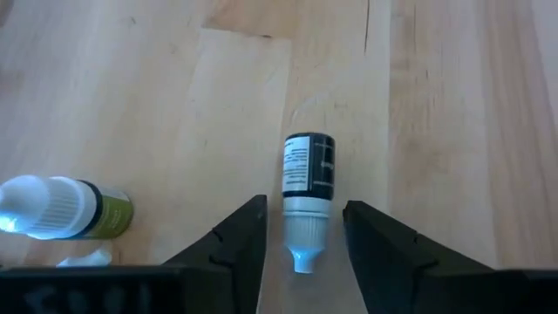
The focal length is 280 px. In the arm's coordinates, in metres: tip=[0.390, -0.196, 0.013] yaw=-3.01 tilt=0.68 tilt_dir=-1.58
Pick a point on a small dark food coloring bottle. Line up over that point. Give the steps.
Small dark food coloring bottle: at (307, 174)
Where the gripper would land: (307, 208)
Offset right in the image ≈ -0.002 m
Offset up in the image ≈ 0.010 m
Image right, in the arm's axes = (cos(yaw), sin(yaw)) = (cos(-3.01), sin(-3.01)) = (-0.991, -0.131)
Image up, in the arm's axes = (-sin(yaw), cos(yaw)) = (0.131, -0.991)
Move = offset right × image right + offset up × image up = -0.002 × (-0.991, -0.131) + 0.010 × (0.131, -0.991) = (0.003, -0.010) m
Goal = tip + move = (0.390, -0.196) + (0.003, -0.010) = (0.393, -0.206) m
Distance to move = √(0.003² + (-0.010)²) = 0.010 m
Lined up before moving (within 0.02 m)? 0.010 < 0.02, so yes
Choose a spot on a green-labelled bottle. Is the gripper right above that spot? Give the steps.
Green-labelled bottle: at (66, 209)
Where the gripper would land: (307, 208)
Offset right in the image ≈ -0.073 m
Offset up in the image ≈ -0.005 m
Image right, in the arm's axes = (cos(yaw), sin(yaw)) = (cos(-3.01), sin(-3.01)) = (-0.991, -0.131)
Image up, in the arm's axes = (-sin(yaw), cos(yaw)) = (0.131, -0.991)
Move = offset right × image right + offset up × image up = -0.073 × (-0.991, -0.131) + (-0.005) × (0.131, -0.991) = (0.072, 0.015) m
Goal = tip + move = (0.390, -0.196) + (0.072, 0.015) = (0.462, -0.181) m
Distance to move = √(0.072² + 0.015²) = 0.074 m
Lined up (within 0.02 m)? 0.074 ≥ 0.02, so no
